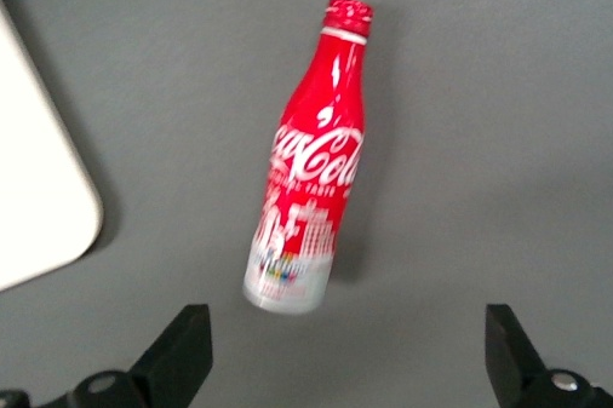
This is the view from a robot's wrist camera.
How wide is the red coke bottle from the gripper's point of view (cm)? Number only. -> 5.0
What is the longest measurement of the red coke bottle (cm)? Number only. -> 18.7
